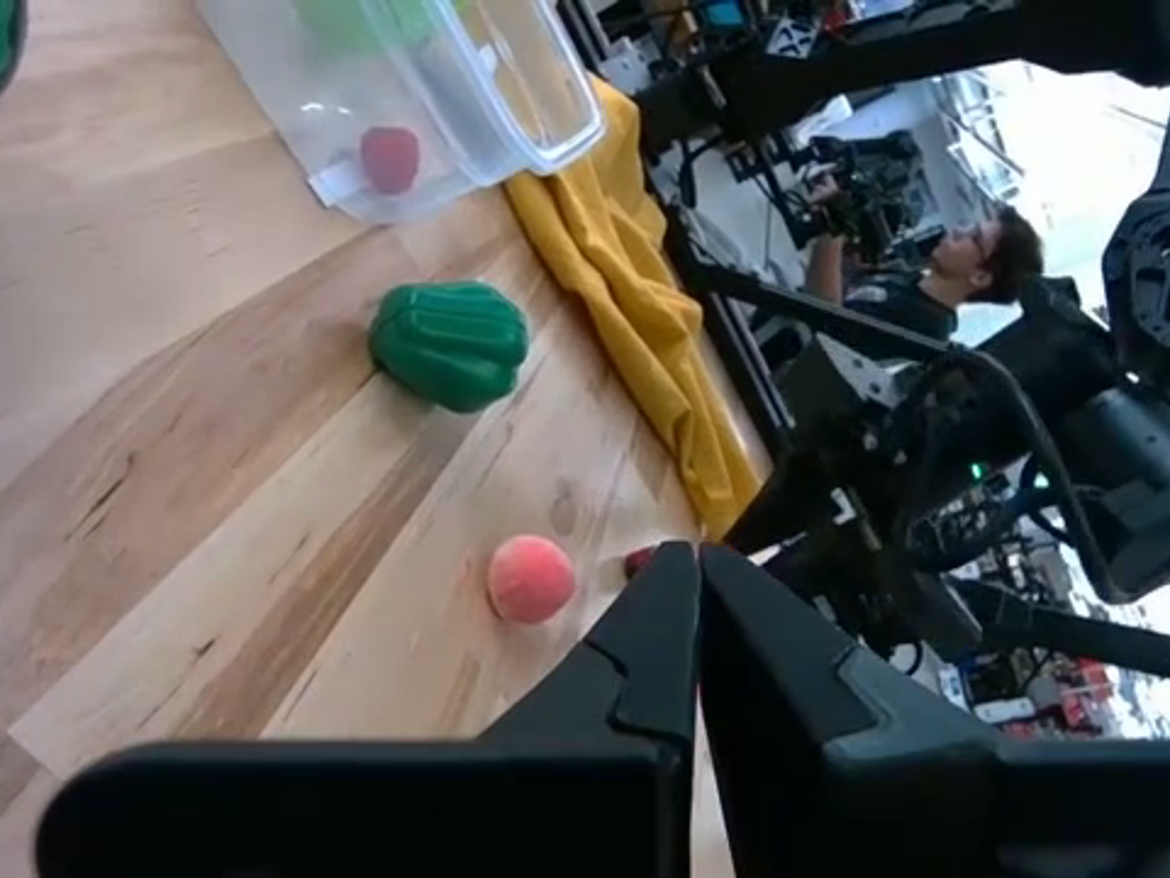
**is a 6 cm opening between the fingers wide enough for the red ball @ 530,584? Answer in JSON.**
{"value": true}

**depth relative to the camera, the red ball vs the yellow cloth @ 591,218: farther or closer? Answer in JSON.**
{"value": "closer"}

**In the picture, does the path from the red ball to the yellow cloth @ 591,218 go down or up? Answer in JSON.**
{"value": "up"}

